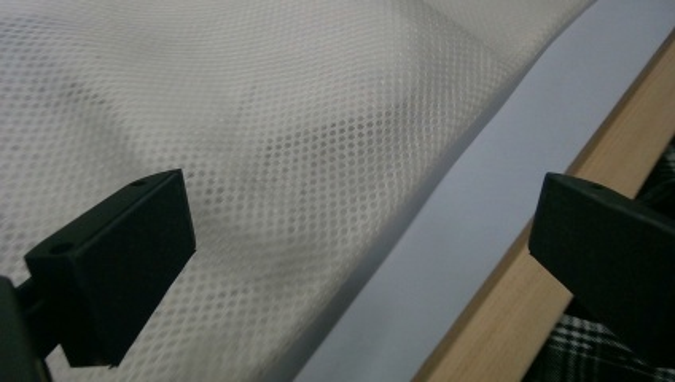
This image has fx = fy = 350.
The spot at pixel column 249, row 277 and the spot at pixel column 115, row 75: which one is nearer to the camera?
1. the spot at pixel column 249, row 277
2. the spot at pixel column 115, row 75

1

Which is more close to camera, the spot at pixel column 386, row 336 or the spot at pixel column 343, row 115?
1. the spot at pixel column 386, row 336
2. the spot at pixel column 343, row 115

1

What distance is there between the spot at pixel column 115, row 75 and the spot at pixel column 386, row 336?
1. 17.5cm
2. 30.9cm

1

